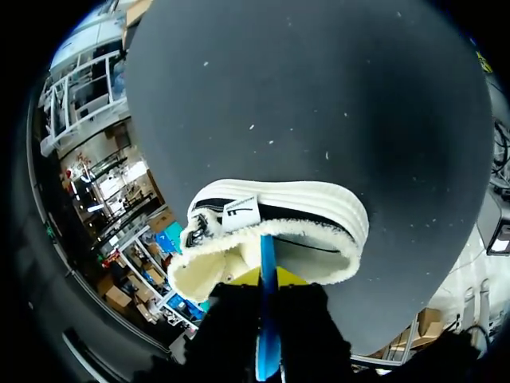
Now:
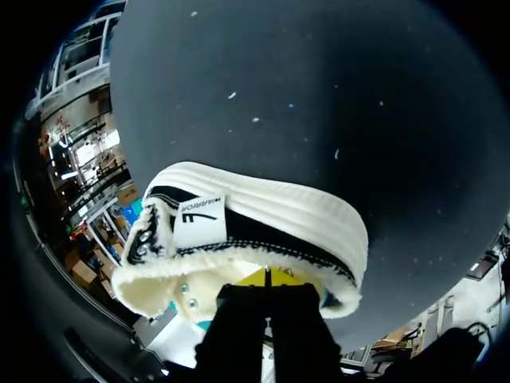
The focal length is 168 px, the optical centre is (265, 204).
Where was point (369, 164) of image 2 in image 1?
[350, 157]
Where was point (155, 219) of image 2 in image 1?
[204, 221]
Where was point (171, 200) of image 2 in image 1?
[215, 207]
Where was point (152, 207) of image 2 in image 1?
[198, 216]
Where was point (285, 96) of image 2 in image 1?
[286, 122]
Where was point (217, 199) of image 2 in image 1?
[252, 197]
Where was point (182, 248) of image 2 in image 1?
[230, 231]
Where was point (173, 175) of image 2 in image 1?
[214, 190]
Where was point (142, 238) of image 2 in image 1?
[195, 235]
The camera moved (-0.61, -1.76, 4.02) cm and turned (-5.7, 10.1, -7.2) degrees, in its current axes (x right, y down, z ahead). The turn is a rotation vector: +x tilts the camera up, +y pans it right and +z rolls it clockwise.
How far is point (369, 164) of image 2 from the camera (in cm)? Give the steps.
Same point in image 1: (350, 157)
Lens distortion: too large to triangulate
Estimated depth ~ 7.2 cm
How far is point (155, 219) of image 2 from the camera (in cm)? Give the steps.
Same point in image 1: (204, 221)
Lens distortion: too large to triangulate
Estimated depth ~ 11.2 cm
